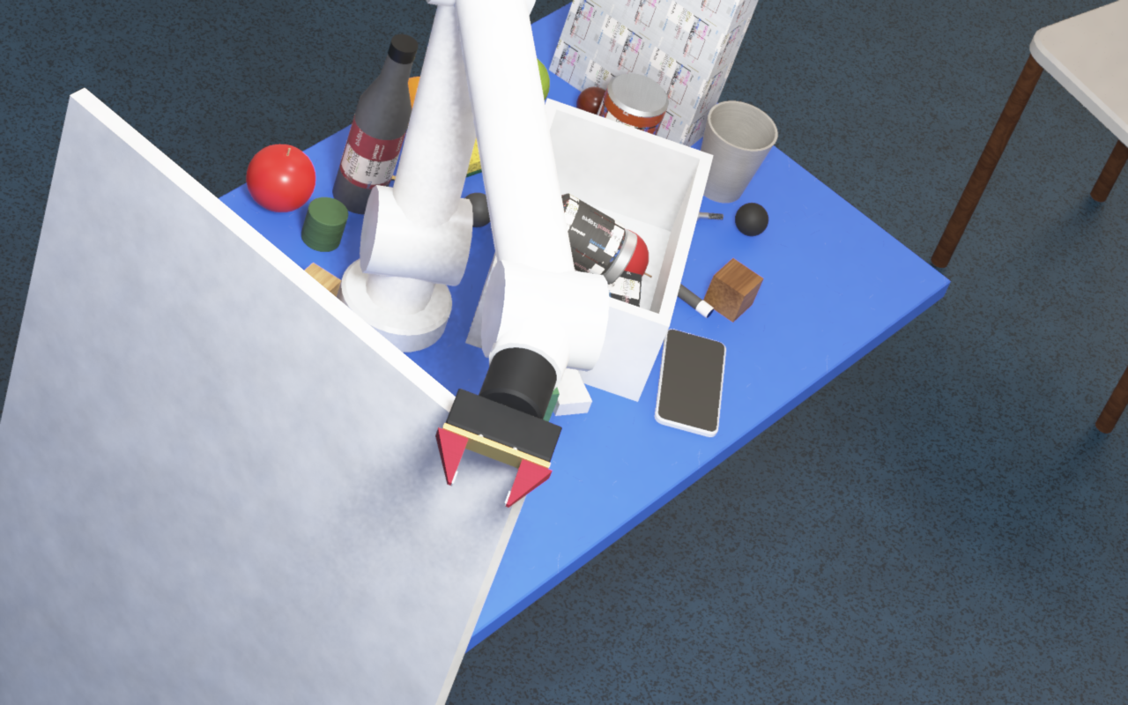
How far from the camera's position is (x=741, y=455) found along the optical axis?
456.8cm

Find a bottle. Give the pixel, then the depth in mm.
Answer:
(377,129), 3501 mm

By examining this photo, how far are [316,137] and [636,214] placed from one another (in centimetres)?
120.0

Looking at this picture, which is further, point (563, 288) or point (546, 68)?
point (546, 68)

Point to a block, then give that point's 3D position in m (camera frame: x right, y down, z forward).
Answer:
[572,395], at (0.009, 0.046, 3.450)

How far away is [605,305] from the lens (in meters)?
3.05

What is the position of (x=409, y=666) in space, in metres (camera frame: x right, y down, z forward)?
(-0.156, 0.317, 3.220)

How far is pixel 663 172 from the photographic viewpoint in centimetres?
365.0

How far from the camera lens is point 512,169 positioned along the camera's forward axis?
3108mm

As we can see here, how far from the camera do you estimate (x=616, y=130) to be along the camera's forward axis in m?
3.62

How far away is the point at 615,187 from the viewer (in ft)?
12.07

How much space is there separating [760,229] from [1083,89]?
3.496 feet

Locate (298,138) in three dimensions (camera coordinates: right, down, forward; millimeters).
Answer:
(-399, -321, 4784)

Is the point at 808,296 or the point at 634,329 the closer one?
the point at 634,329

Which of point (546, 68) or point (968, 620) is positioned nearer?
point (546, 68)

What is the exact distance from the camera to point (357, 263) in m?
3.48

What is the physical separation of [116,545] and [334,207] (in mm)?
441

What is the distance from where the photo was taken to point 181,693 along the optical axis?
138.10 inches

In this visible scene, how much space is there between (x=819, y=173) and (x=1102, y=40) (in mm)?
552
